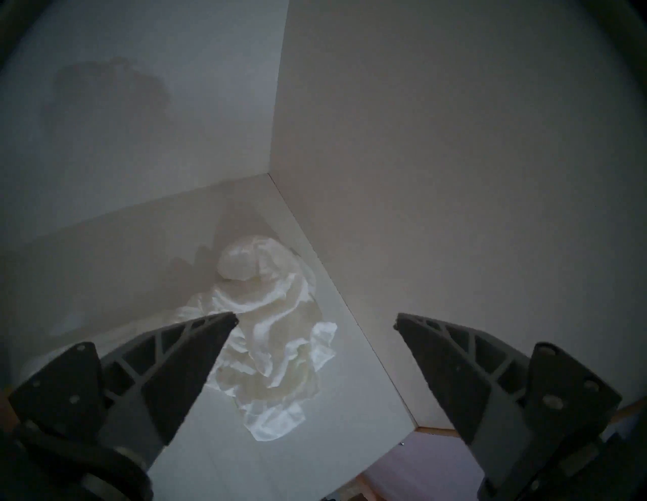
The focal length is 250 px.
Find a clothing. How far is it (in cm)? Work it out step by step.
Position in the image: (269, 331)
Endpoints: (211, 379), (314, 293)
Apparent span = √((314 − 211)² + (379 − 293)²) = 134 px
True span ≈ 17.4 cm
Depth = focal length × true span ÷ apparent span = 250 × 17.4 ÷ 134 = 32.5 cm
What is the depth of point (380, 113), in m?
0.215
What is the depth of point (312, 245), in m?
0.435
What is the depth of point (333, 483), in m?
0.260
